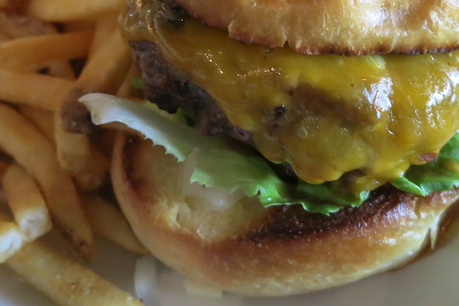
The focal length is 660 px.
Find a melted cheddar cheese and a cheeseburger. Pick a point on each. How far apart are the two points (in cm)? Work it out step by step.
Melted cheddar cheese: at (321, 96), depth ≈ 17.4 cm
Cheeseburger: at (314, 58), depth ≈ 17.4 cm
Gap across the image ≈ 1.0 cm
Depth gap = 17.4 - 17.4 = 0.0 cm
Distance = sqrt(gap across the image^2 + depth gap^2) = sqrt(1.0^2 + 0.0^2) = 1.0 cm
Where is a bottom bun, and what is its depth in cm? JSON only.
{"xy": [270, 230], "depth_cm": 19.7}
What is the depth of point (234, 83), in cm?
17.7
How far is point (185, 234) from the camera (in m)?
0.199
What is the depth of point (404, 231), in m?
0.200
